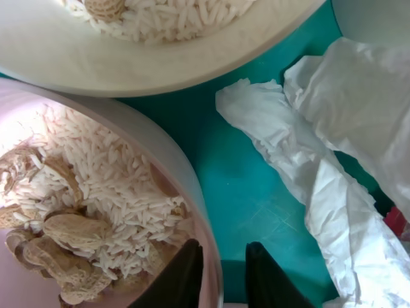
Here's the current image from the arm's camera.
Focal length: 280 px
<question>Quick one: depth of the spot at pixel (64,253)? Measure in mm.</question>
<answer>114 millimeters</answer>
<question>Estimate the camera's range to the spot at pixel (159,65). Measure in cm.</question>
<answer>7.4 centimeters</answer>
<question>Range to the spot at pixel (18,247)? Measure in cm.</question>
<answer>12.6 centimeters</answer>
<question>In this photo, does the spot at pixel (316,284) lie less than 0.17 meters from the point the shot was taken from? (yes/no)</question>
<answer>yes</answer>
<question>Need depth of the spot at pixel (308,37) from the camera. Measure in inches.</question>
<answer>3.8 inches</answer>
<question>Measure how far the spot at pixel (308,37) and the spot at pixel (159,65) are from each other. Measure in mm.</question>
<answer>56 millimeters</answer>
